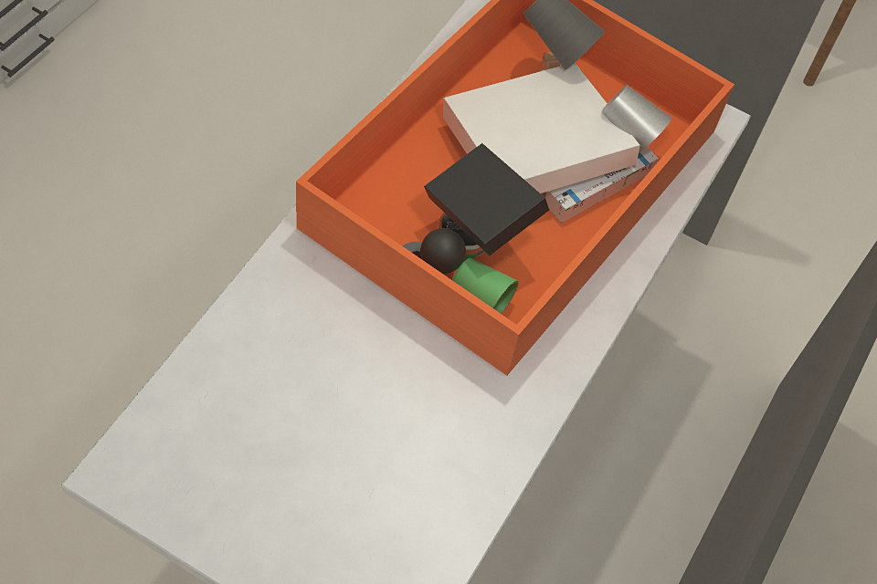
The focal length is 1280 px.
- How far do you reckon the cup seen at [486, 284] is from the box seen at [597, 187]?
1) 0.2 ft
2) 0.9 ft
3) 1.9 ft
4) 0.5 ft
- 2) 0.9 ft
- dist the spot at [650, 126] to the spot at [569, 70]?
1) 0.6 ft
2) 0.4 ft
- 1) 0.6 ft
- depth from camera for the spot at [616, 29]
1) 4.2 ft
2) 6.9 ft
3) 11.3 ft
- 2) 6.9 ft
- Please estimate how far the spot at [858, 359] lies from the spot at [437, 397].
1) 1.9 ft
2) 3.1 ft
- 1) 1.9 ft
